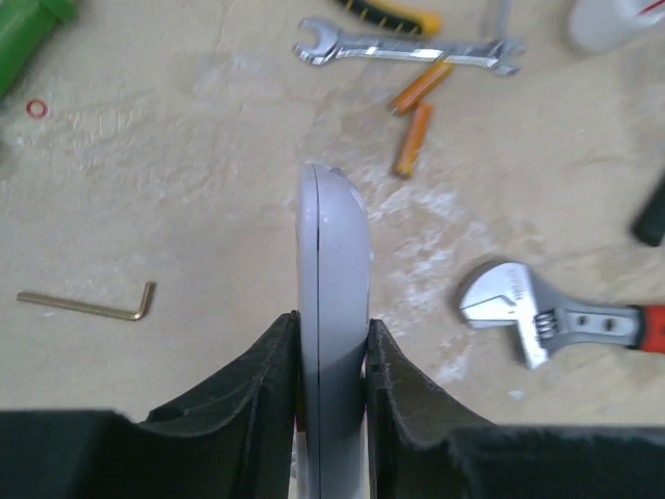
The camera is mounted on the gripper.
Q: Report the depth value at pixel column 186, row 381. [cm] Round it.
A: ~25 centimetres
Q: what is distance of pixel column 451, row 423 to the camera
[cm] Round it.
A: ~7 centimetres
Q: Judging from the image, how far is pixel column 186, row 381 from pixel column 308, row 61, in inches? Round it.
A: ~7 inches
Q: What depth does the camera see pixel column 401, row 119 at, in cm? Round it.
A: ~26 centimetres
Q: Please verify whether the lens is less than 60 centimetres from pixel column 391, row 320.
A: yes
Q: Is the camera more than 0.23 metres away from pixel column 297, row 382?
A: no
